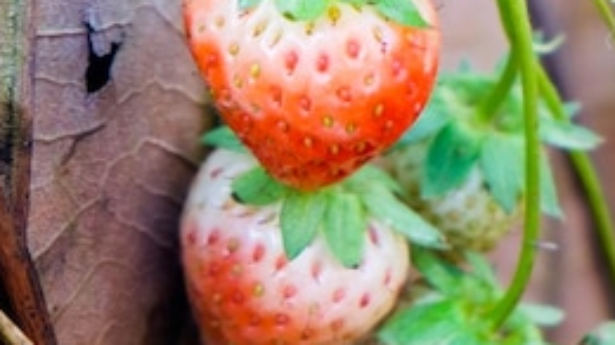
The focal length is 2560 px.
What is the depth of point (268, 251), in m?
0.315
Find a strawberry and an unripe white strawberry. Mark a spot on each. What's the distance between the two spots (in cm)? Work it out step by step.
Strawberry: at (313, 34), depth ≈ 29.5 cm
Unripe white strawberry: at (277, 277), depth ≈ 31.5 cm
Gap across the image ≈ 3.1 cm
Depth gap = 31.5 - 29.5 = 2.0 cm
Total distance = √(gap across the image² + depth gap²) = √(3.1² + 2.0²) = 3.7 cm
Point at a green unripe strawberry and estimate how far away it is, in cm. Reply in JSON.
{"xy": [478, 157], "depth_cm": 32.8}
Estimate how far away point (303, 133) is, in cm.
29.7
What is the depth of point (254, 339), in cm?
32.1
